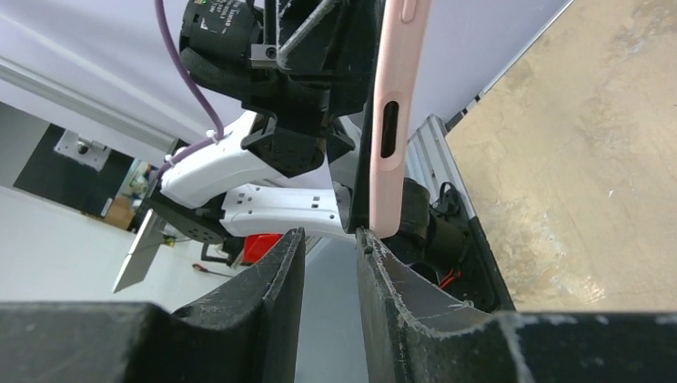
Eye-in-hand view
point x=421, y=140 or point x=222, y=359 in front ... Point x=222, y=359.
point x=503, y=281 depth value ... 453 millimetres.
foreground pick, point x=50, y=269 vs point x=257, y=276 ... Point x=257, y=276.
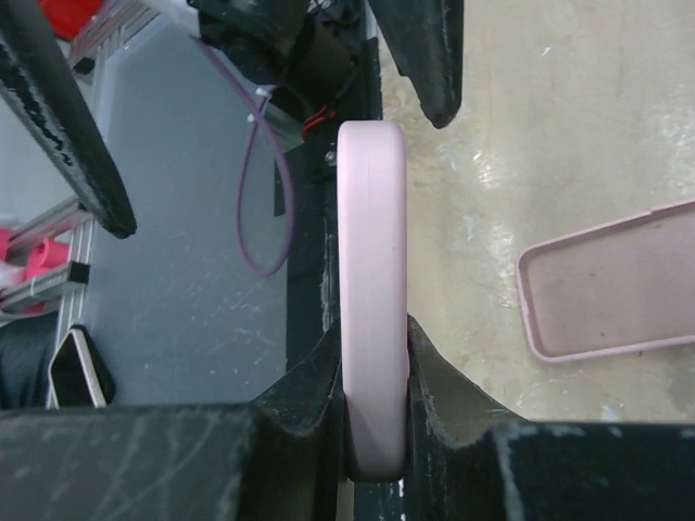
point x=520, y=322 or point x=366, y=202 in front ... Point x=366, y=202.
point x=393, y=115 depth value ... 407 millimetres.
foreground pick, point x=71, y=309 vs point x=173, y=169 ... Point x=173, y=169.
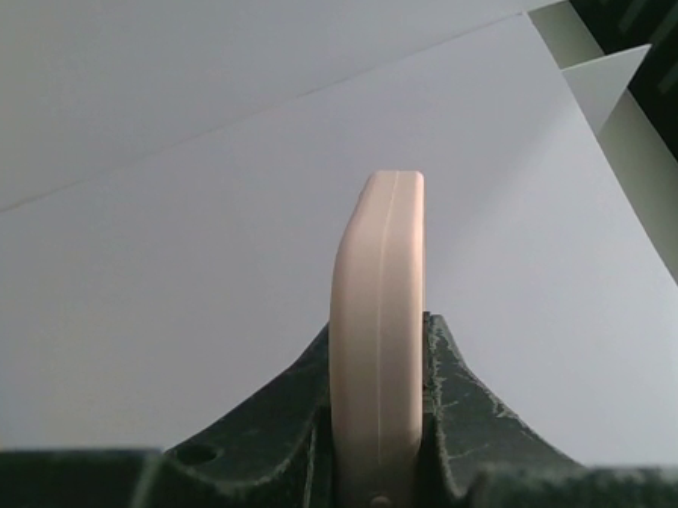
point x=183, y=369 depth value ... 871 millimetres.
